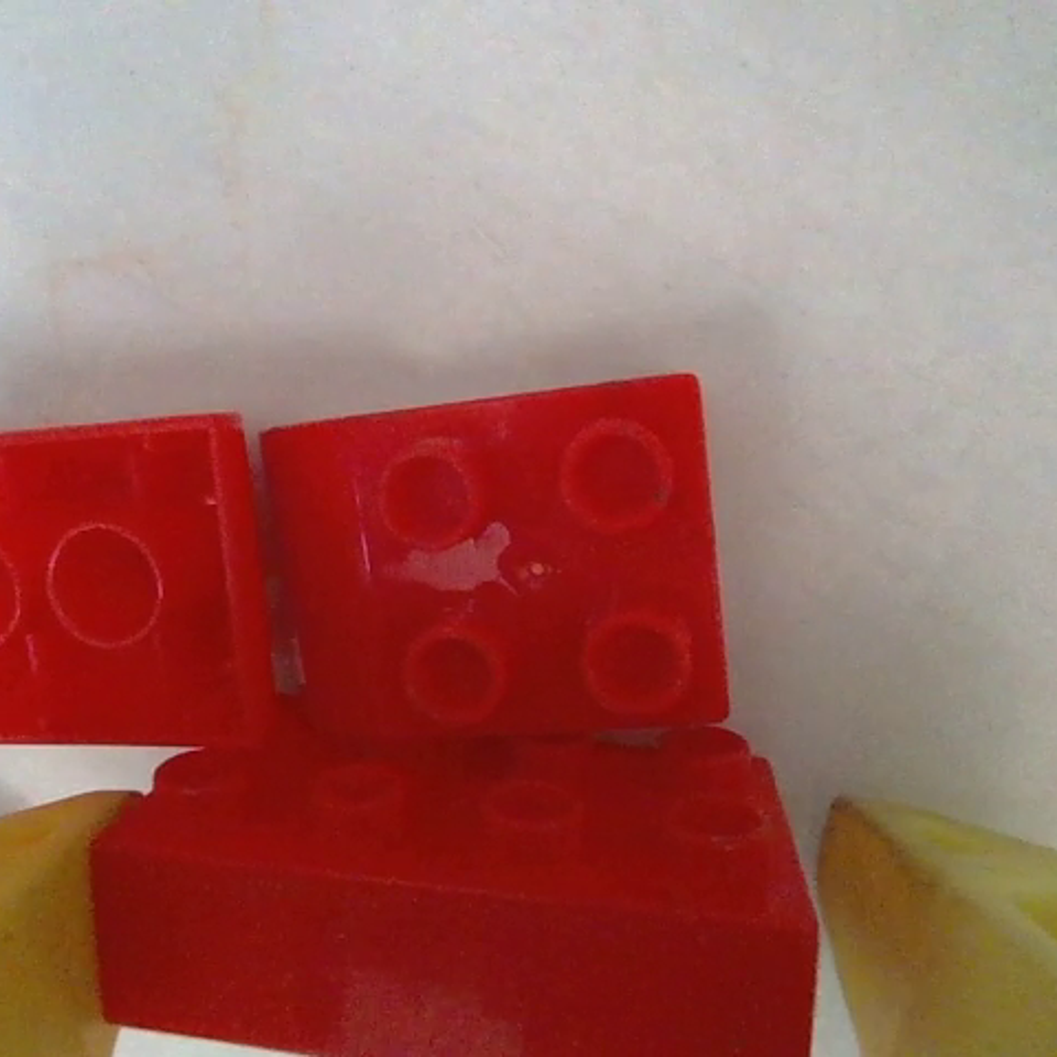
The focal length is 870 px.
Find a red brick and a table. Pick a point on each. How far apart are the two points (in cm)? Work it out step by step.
Red brick: pixel (439, 870), depth ≈ 7.3 cm
Table: pixel (439, 177), depth ≈ 9.2 cm
Offset across the image ≈ 6.6 cm
Depth offset = 9.2 − 7.3 = 1.9 cm
Total distance = √(offset across the image² + depth offset²) = √(6.6² + 1.9²) = 6.9 cm
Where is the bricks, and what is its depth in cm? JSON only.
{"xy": [483, 584], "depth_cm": 7.8}
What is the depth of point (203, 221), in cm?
9.8
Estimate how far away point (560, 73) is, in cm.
8.8
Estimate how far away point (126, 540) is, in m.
0.08
